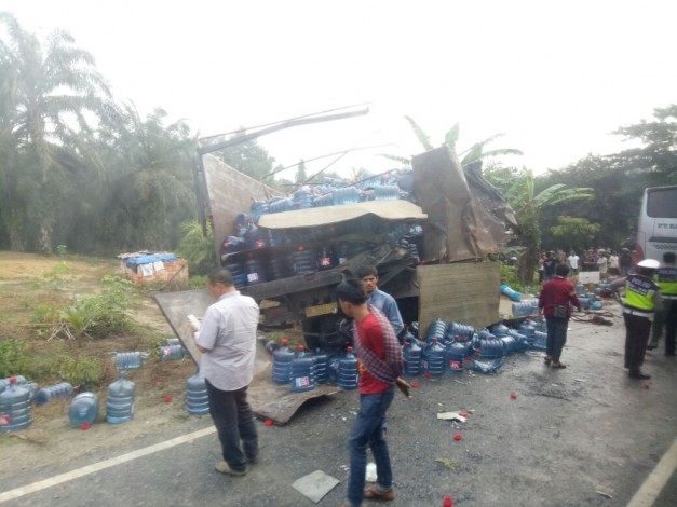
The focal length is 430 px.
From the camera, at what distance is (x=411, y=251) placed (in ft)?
23.9

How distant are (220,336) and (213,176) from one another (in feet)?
13.6

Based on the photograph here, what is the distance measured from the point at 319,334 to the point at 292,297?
2.45 ft

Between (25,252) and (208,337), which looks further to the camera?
(25,252)

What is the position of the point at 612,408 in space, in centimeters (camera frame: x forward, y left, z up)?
(490, -312, -176)

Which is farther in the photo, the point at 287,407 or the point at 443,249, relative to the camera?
the point at 443,249

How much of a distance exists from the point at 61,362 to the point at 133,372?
95cm

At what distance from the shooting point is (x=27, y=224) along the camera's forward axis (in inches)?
944

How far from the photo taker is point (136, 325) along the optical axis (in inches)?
337

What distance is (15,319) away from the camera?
8414 mm

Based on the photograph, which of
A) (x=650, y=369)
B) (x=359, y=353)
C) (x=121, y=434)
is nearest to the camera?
(x=359, y=353)

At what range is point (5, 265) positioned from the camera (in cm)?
1773

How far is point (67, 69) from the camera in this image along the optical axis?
2520 cm

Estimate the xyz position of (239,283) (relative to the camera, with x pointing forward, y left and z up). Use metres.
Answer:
(6.39, 1.47, -0.44)

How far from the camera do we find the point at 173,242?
33.2 metres

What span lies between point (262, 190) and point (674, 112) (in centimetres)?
2652

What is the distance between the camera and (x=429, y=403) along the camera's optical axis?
5.00m

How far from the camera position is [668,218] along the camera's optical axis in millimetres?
8109

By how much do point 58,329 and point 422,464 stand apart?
263 inches

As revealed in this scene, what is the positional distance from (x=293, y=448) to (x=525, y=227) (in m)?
14.3

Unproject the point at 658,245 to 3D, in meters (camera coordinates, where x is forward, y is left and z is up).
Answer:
(8.04, -5.96, 0.15)

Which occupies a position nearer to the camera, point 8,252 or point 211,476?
point 211,476

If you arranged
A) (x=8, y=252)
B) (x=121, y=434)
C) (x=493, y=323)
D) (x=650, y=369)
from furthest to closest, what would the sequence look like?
(x=8, y=252) > (x=493, y=323) > (x=650, y=369) > (x=121, y=434)
